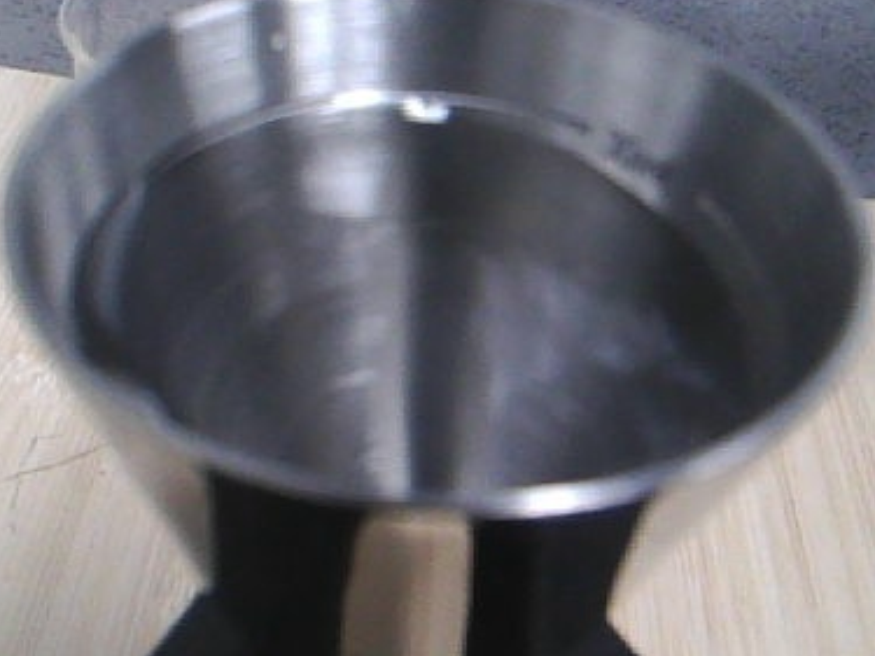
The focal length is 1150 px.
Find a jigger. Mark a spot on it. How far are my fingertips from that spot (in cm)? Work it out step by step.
Where the fingertips would meet: at (389, 602), depth ≈ 11.6 cm
Jigger: at (430, 285), depth ≈ 10.1 cm
Forward = object depth - fingertip depth = 10.1 - 11.6 = -1.5 cm
Right of the fingertips ≈ 0.4 cm
Down from the fingertips ≈ -3.2 cm
Total distance = √(forward² + right² + down²) = √((-1.5)² + 0.4² + (-3.2)²) = 3.6 cm
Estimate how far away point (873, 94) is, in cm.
40.8
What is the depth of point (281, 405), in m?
0.103
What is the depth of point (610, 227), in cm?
9.5
